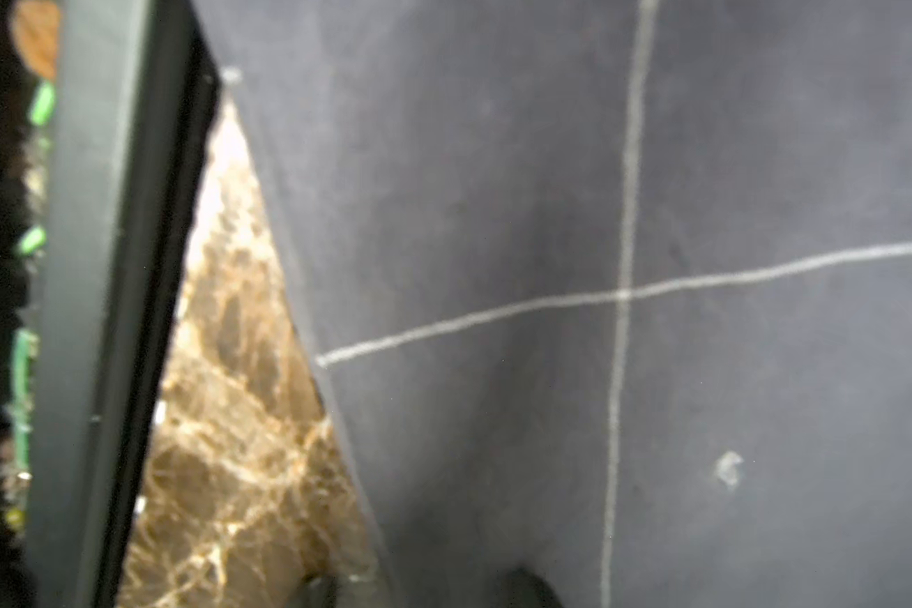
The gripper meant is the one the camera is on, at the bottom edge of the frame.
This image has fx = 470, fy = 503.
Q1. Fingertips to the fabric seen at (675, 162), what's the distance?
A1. About 3.4in.

